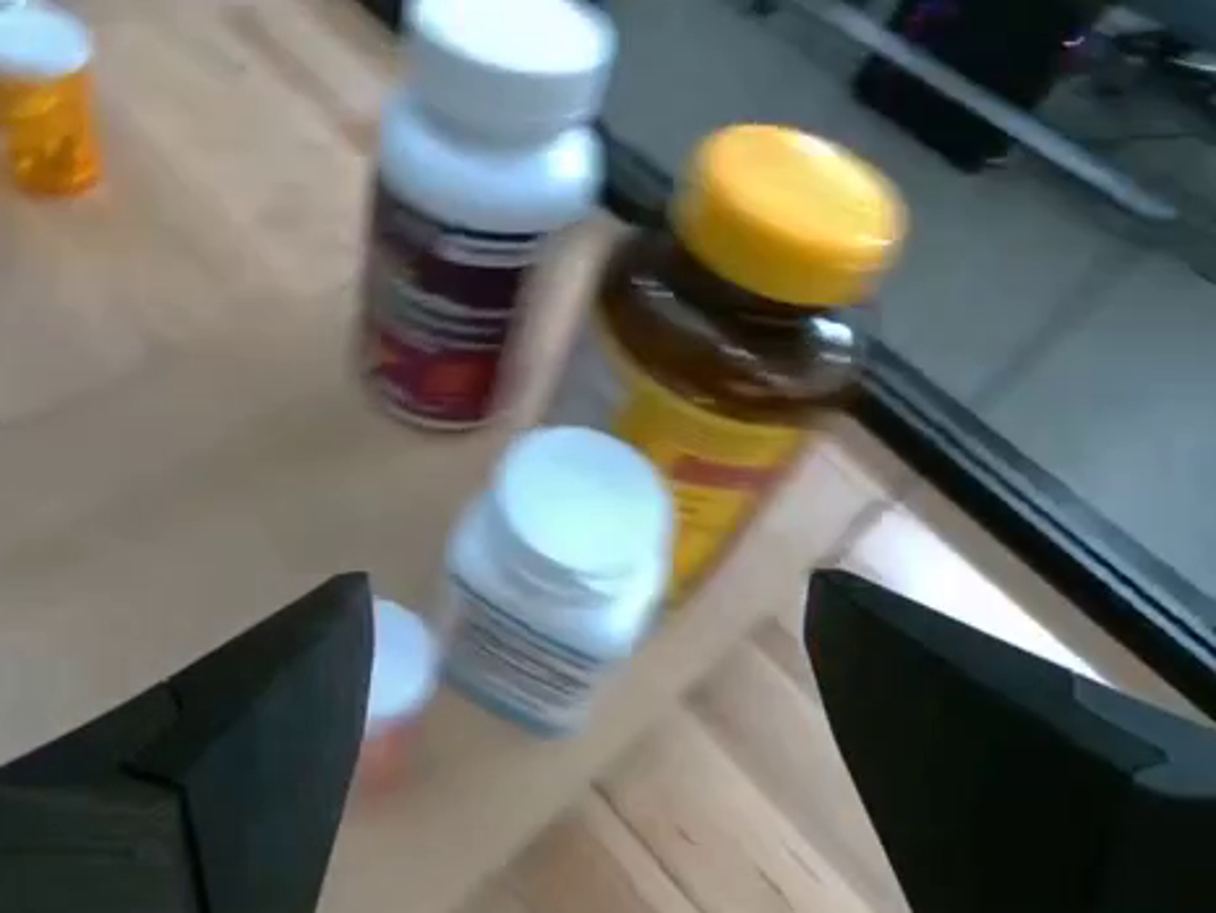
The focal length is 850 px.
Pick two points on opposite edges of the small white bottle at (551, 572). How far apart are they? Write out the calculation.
Physical size ~ 4.9 cm
Edge pixels: (466, 515), (643, 635)
Size in the image = sqrt((643 - 466)**2 + (635 - 515)**2) = 214 px
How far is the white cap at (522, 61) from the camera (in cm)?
20.9
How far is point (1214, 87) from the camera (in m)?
2.440
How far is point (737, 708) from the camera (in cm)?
29.6
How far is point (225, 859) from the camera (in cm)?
6.4
